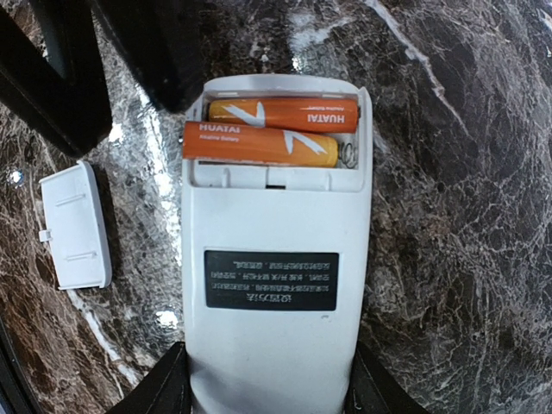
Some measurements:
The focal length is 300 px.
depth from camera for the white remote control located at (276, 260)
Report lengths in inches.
Looks like 3.1 inches.
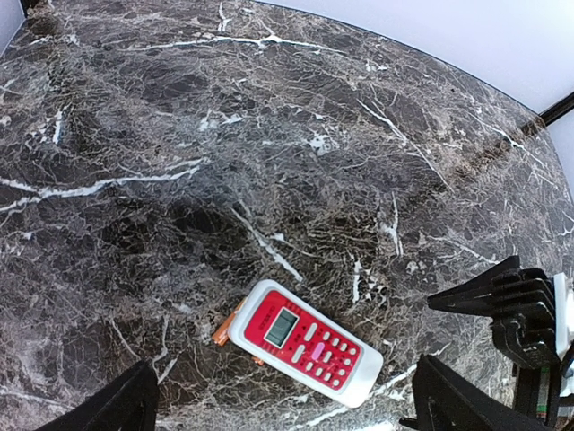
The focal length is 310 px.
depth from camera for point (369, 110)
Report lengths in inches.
Looks like 13.8 inches.
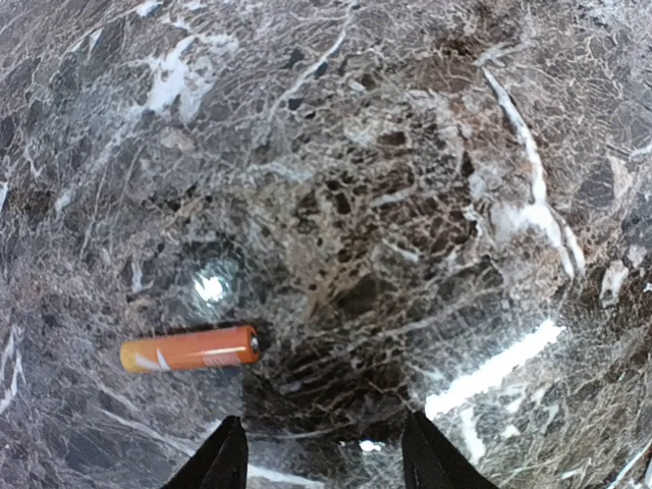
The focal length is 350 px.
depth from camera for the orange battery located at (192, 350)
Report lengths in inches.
Looks like 3.6 inches.
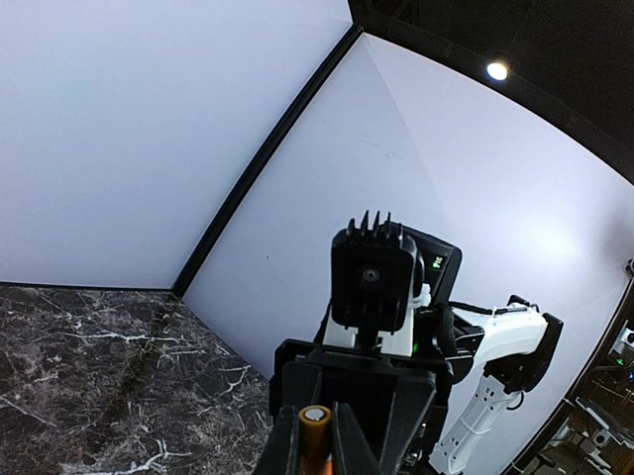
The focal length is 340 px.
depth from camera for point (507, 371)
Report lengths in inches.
Looks like 15.9 inches.
